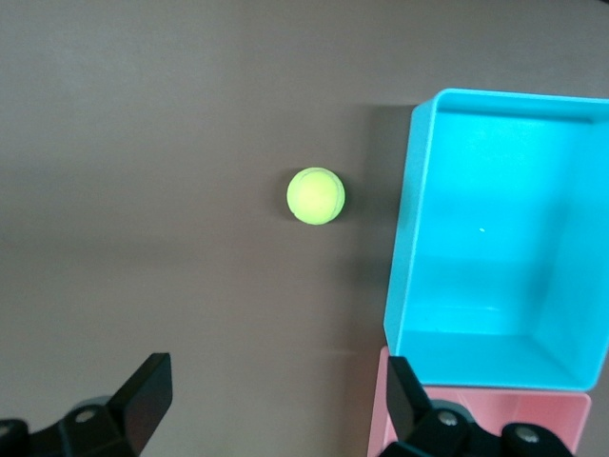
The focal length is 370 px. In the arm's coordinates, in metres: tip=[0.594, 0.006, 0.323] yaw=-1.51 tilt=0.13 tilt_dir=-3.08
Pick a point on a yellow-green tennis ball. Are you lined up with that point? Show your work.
Yellow-green tennis ball: pixel (316, 190)
Where the gripper would land: (295, 216)
Offset right in the picture ~ 0.024 m
Offset up in the picture ~ 0.041 m
Picture right, in the arm's axes = (cos(yaw), sin(yaw)) = (cos(-1.51), sin(-1.51)) = (0.061, -0.998)
Picture up, in the arm's axes = (-sin(yaw), cos(yaw)) = (0.998, 0.061)
Move = offset right * picture right + offset up * picture up = 0.024 * (0.061, -0.998) + 0.041 * (0.998, 0.061) = (0.042, -0.021) m
New position = tip + move = (0.594, 0.006) + (0.042, -0.021) = (0.636, -0.015) m
Distance to move = sqrt(0.042**2 + (-0.021)**2) = 0.047 m
Lined up (within 0.02 m)? 0.047 >= 0.02, so no
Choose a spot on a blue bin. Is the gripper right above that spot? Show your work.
Blue bin: pixel (498, 299)
Where the gripper would land: (295, 216)
Offset right in the picture ~ 0.275 m
Offset up in the picture ~ -0.121 m
Picture right, in the arm's axes = (cos(yaw), sin(yaw)) = (cos(-1.51), sin(-1.51)) = (0.061, -0.998)
Picture up, in the arm's axes = (-sin(yaw), cos(yaw)) = (0.998, 0.061)
Move = offset right * picture right + offset up * picture up = 0.275 * (0.061, -0.998) + (-0.121) * (0.998, 0.061) = (-0.104, -0.282) m
New position = tip + move = (0.594, 0.006) + (-0.104, -0.282) = (0.490, -0.276) m
Distance to move = sqrt((-0.104)**2 + (-0.282)**2) = 0.301 m
Lined up (within 0.02 m)? 0.301 >= 0.02, so no
